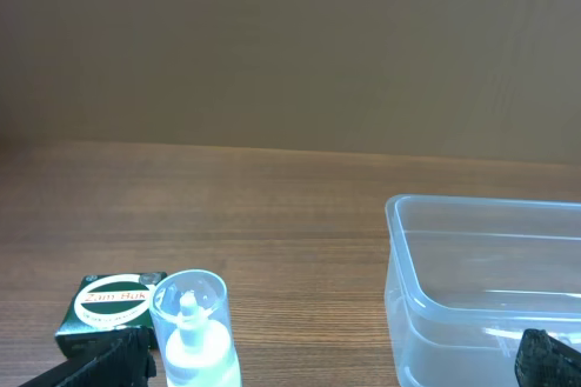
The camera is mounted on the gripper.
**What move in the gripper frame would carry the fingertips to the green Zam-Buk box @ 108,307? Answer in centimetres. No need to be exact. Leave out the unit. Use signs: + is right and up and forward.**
-17, -11, 15

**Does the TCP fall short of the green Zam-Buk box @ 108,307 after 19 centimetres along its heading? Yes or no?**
no

